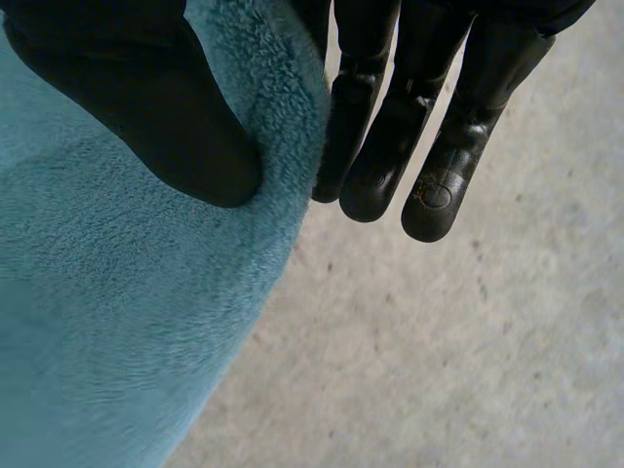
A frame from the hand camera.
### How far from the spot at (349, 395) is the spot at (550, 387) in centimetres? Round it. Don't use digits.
thirty-five centimetres

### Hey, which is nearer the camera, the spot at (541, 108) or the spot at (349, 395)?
the spot at (349, 395)

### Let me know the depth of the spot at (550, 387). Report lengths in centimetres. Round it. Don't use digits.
sixty-three centimetres

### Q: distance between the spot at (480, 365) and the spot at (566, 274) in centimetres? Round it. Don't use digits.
twenty-three centimetres

